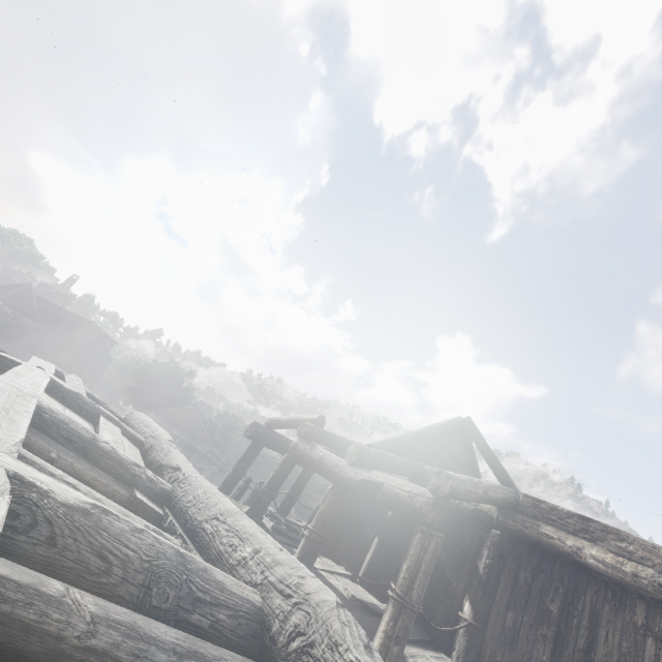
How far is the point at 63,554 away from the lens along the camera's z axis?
4.96ft

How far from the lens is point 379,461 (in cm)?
752

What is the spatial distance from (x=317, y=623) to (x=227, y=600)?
0.56 meters

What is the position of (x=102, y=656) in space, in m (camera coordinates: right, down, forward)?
(-0.93, 1.33, 1.35)

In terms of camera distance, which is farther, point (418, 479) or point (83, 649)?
point (418, 479)

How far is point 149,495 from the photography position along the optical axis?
3.71m

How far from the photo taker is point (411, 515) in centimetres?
552

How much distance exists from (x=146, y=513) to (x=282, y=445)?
7.86 metres

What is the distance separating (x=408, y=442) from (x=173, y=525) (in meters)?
9.36

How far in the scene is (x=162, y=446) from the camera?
5.22 m

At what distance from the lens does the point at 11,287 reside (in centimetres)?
3741

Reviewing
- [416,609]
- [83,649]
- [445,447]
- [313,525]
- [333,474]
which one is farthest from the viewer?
[445,447]

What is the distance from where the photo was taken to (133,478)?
12.0 ft

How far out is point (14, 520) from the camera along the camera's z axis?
1.42m

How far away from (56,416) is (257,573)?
253cm

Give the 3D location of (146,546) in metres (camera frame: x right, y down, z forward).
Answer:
(-1.00, 1.17, 1.80)

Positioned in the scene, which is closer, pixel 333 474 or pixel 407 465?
pixel 333 474

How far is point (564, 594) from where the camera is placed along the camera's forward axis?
211 inches

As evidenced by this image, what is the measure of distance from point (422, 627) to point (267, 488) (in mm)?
4319

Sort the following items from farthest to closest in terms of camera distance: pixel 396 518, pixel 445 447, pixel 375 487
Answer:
pixel 445 447, pixel 396 518, pixel 375 487

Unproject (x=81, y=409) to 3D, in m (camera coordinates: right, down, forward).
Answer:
(-3.83, 1.20, 5.08)

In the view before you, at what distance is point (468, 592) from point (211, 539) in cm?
575

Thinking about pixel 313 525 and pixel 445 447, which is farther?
pixel 445 447
